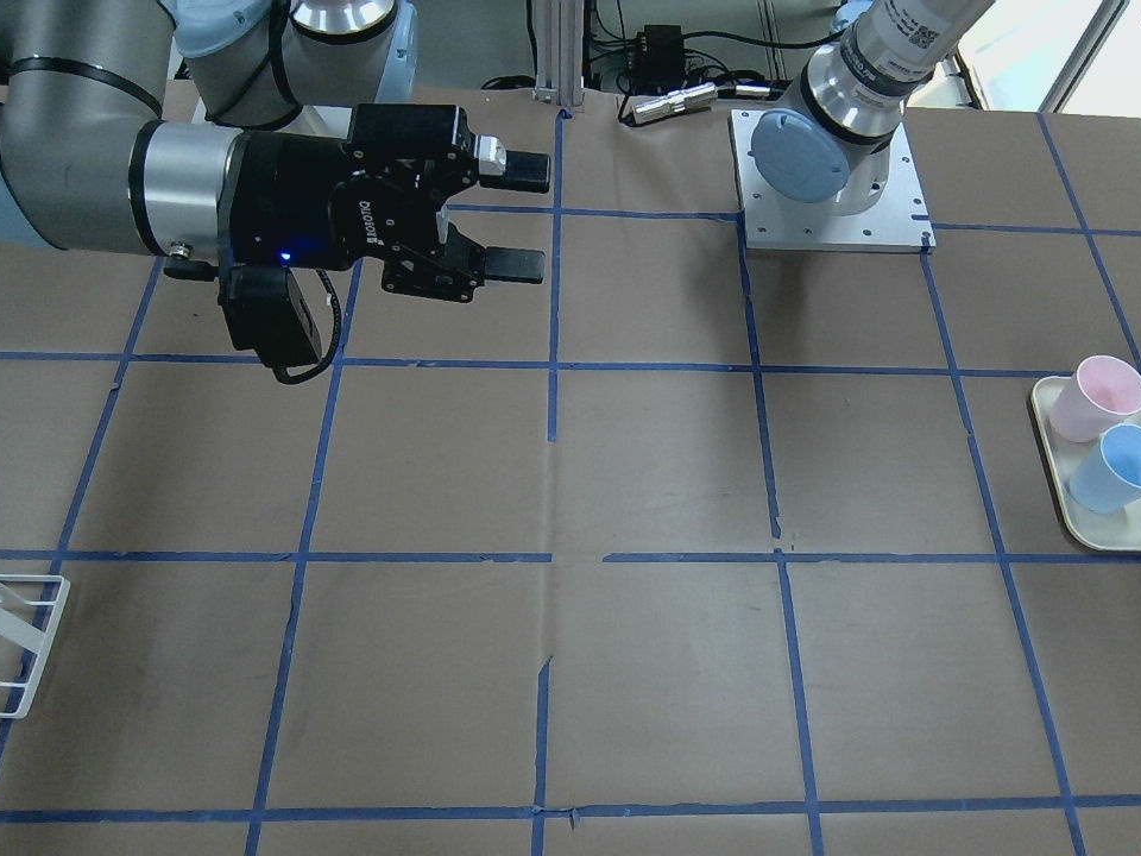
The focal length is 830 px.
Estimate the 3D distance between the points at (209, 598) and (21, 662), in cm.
16.8
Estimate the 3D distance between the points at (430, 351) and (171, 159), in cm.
53.6
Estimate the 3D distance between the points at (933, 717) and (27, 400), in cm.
100.7
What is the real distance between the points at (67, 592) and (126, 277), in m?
0.401
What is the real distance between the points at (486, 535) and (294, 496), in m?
0.209
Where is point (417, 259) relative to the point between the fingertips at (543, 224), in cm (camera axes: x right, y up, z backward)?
-7.8, -2.0, -0.8
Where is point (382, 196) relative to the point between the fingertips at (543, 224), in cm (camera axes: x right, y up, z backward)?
-8.6, 0.5, 3.9
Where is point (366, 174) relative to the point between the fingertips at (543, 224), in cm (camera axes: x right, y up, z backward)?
-9.2, 1.4, 5.0
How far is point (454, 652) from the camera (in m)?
0.799
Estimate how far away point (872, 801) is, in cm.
74.8
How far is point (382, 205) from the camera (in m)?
0.467
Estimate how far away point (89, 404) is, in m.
0.912
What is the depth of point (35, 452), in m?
0.878
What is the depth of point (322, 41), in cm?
88.5
